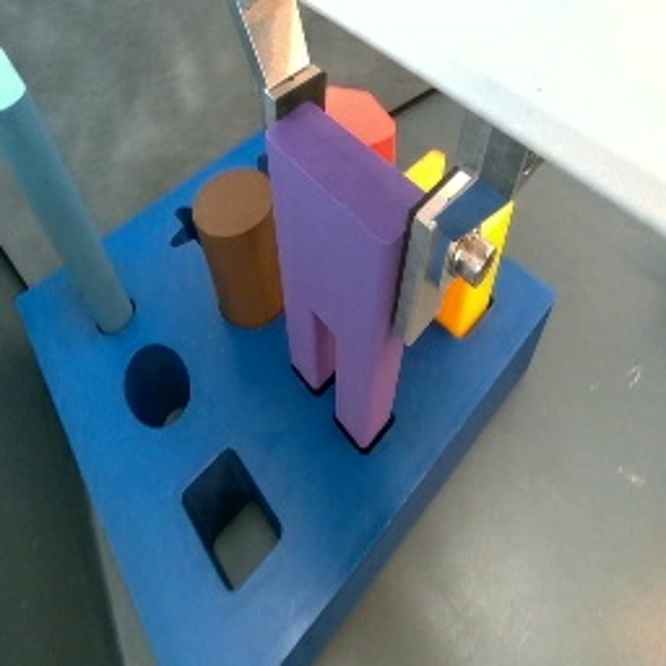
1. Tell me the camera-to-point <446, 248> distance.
4.2 inches.
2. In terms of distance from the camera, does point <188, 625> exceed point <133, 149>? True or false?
False.
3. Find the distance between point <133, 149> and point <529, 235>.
12.4 inches.
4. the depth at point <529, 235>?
12.5 inches.
